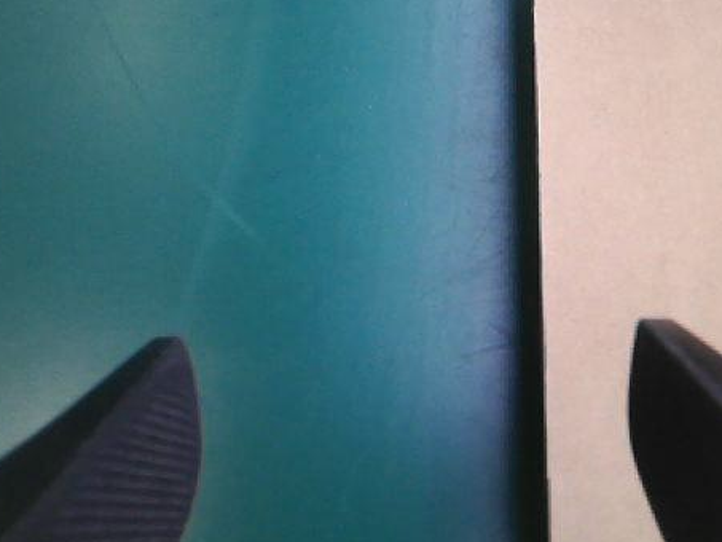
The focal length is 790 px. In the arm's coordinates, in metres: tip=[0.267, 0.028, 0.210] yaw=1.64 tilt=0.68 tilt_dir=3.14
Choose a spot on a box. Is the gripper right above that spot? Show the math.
Box: pixel (665, 123)
Going straight down, the gripper lands at: (385, 412)
Gap right in the picture ≈ 0.103 m
Gap up in the picture ≈ 0.098 m
Picture right, in the arm's axes = (cos(yaw), sin(yaw)) = (cos(1.64), sin(1.64)) = (-0.069, 0.998)
Picture up, in the arm's axes = (-sin(yaw), cos(yaw)) = (-0.998, -0.069)
Move = gap right × picture right + gap up × picture up = 0.103 × (-0.069, 0.998) + 0.098 × (-0.998, -0.069) = (-0.105, 0.096) m
Target = tip + move = (0.267, 0.028) + (-0.105, 0.096) = (0.162, 0.124) m
Length of the move = √((-0.105)² + 0.096²) = 0.142 m
Lined up (within 0.02 m)? 0.142 ≥ 0.02, so no
